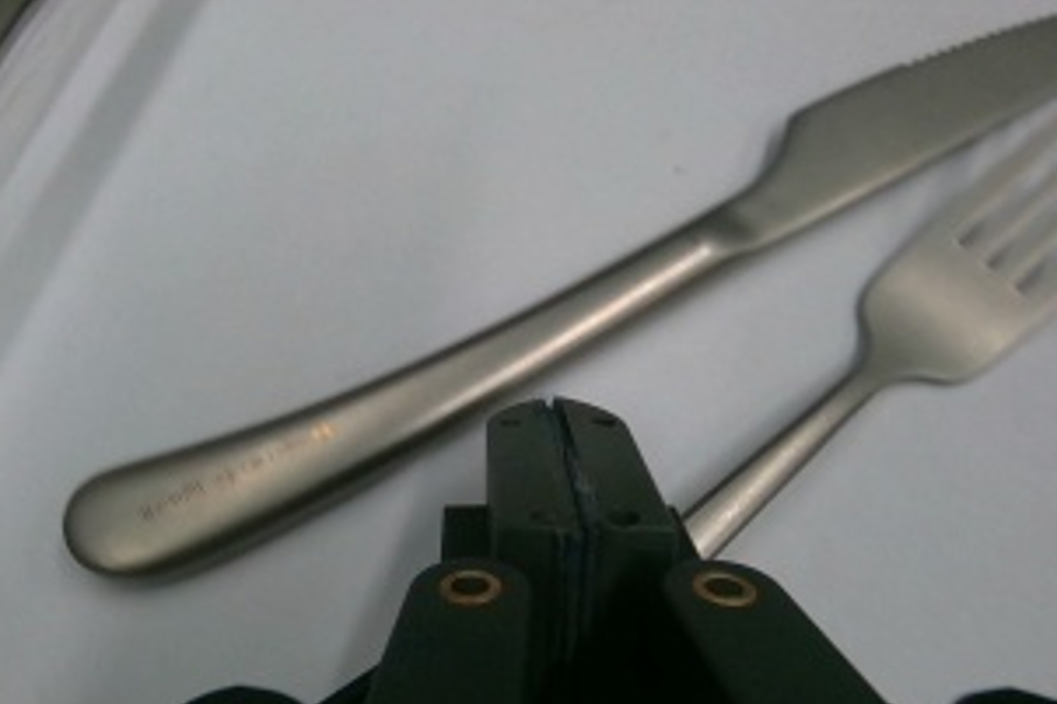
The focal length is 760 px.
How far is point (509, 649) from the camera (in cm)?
6.3
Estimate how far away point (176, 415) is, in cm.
12.0
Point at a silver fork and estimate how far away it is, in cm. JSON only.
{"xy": [992, 267], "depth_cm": 13.2}
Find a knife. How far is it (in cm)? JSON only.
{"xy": [180, 509], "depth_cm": 10.9}
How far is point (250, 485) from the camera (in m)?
0.112
